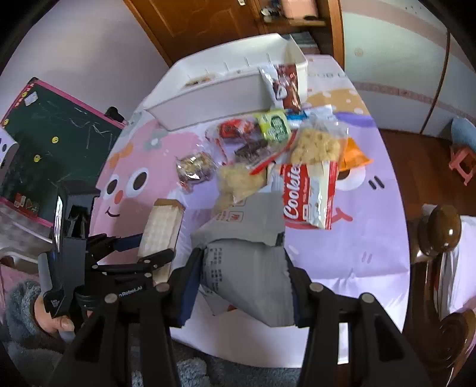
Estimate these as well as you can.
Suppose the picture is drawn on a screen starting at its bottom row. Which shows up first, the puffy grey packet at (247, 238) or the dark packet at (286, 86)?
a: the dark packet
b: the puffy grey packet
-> b: the puffy grey packet
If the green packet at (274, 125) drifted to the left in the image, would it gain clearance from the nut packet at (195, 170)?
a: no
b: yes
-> a: no
